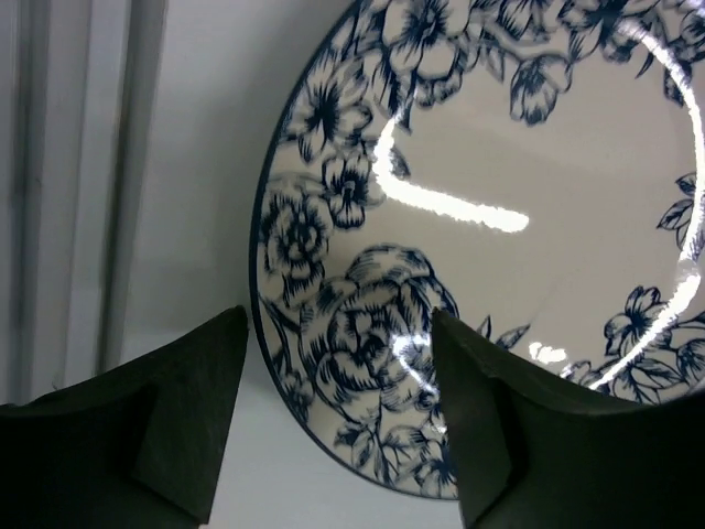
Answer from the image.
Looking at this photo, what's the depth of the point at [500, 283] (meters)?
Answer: 0.164 m
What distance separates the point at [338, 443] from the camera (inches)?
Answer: 6.2 in
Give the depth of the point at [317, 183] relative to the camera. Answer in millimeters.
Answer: 130 mm
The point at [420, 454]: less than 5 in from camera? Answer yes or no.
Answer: No
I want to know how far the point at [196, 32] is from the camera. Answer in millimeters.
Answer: 113 mm
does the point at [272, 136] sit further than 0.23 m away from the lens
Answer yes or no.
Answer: No
